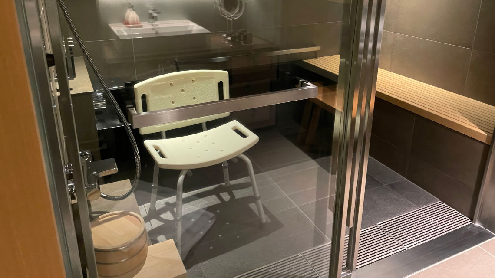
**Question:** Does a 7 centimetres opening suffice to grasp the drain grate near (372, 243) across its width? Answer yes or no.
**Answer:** no

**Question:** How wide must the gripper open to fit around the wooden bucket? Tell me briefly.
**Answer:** The true width of the wooden bucket is 20 centimetres.

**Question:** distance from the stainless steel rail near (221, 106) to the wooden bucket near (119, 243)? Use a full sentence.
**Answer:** The direct distance between the stainless steel rail near (221, 106) and the wooden bucket near (119, 243) works out to 52 centimetres.

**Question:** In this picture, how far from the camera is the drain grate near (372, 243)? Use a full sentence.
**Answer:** Relative to the camera, the drain grate near (372, 243) sits at a depth of 279 centimetres.

